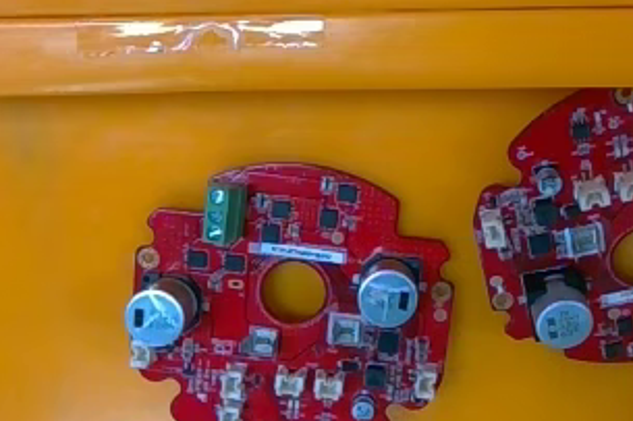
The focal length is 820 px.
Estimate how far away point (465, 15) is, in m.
0.155
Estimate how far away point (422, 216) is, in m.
0.234
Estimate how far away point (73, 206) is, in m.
0.233
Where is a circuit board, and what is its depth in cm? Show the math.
Pixel: (235, 376)
Opposite edges: (133, 294), (446, 333)
Span in the image = √((446 - 133)² + (333 - 294)²) = 315 px
Real span ≈ 8.7 cm
Depth = focal length × real span / span in the image = 820 × 8.7 / 315 = 22.6 cm
